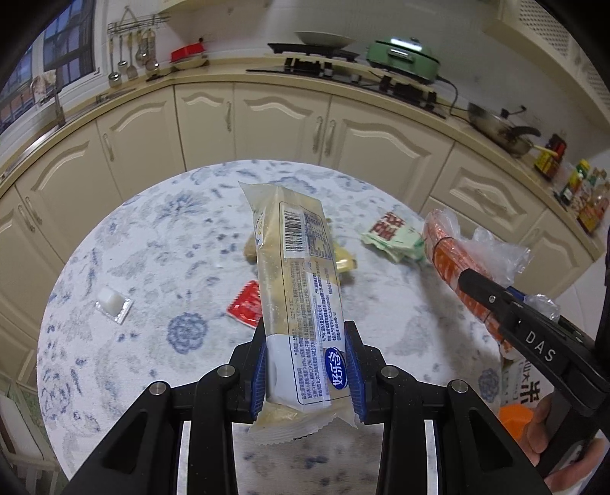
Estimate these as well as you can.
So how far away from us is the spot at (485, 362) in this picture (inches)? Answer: 7.7 inches.
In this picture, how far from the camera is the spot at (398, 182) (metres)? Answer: 0.721 metres.
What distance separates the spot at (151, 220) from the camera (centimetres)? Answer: 26.1 centimetres.
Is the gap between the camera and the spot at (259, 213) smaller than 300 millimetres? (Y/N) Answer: Y.
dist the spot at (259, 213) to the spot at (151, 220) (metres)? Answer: 0.221 metres.
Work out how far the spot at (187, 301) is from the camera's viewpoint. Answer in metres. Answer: 0.208 metres.
